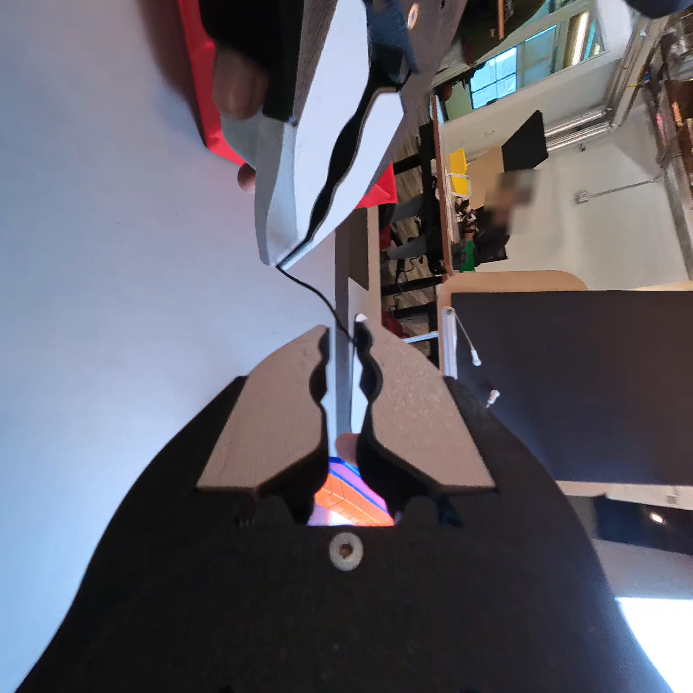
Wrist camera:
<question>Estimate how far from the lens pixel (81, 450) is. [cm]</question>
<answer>17.8 centimetres.</answer>
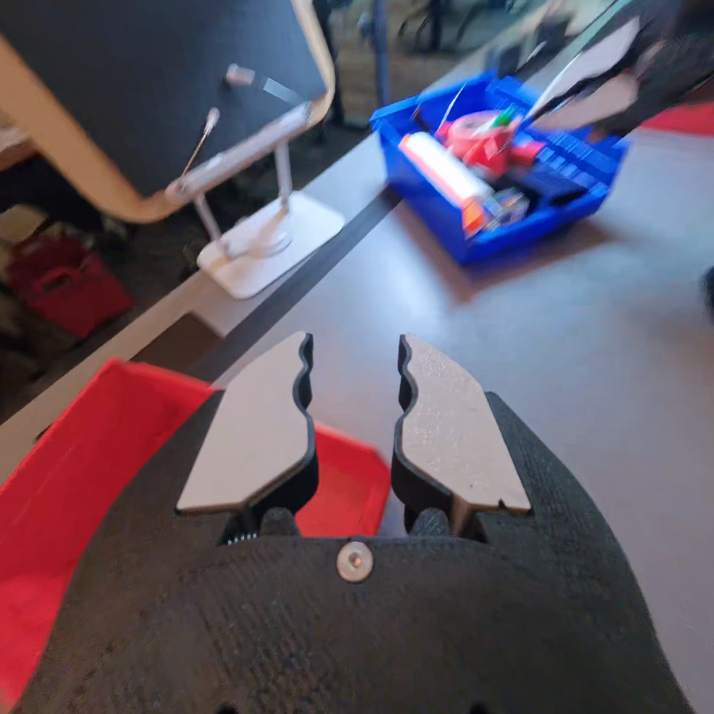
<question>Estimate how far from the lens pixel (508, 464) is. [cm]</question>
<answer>7.1 centimetres.</answer>
